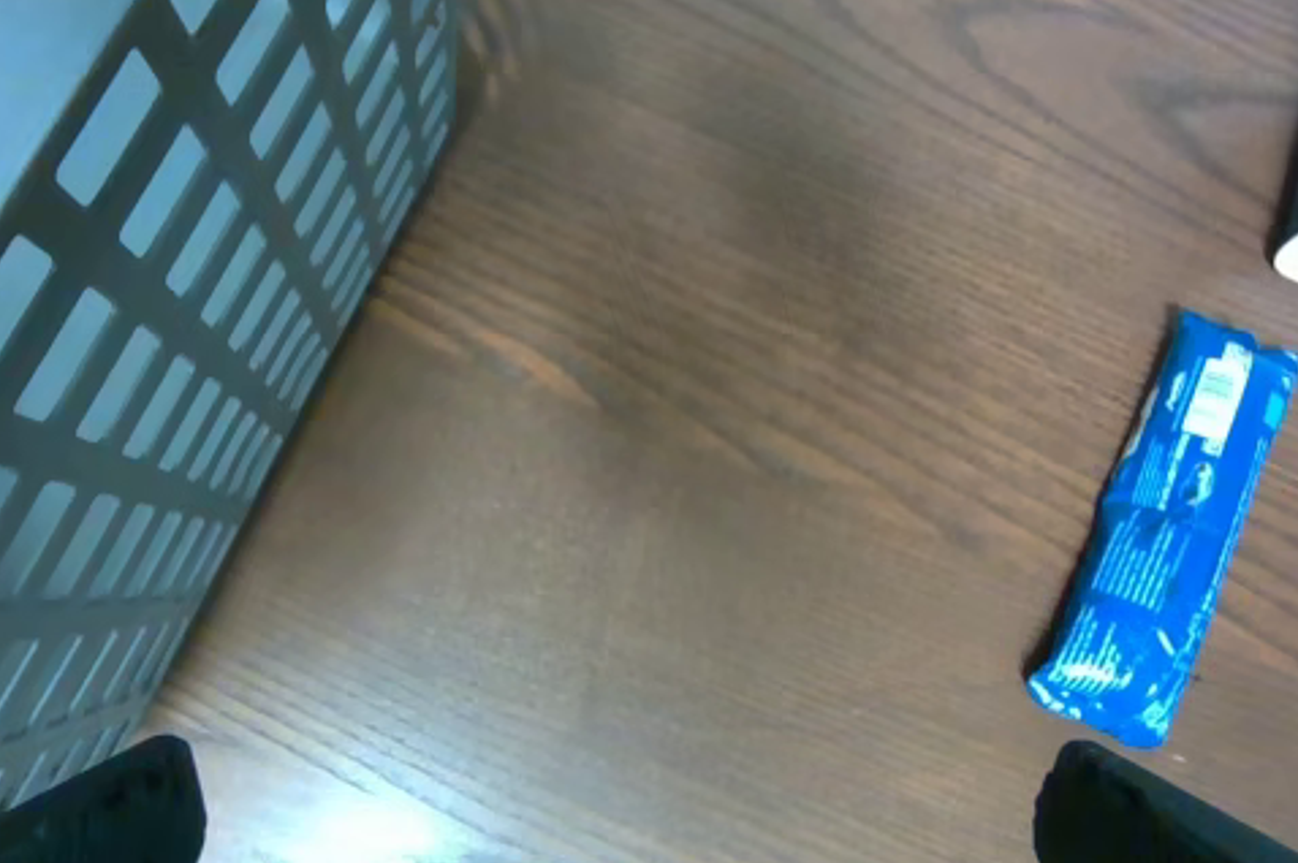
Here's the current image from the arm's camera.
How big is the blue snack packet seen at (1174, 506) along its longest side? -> 185 mm
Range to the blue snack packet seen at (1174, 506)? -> 372 mm
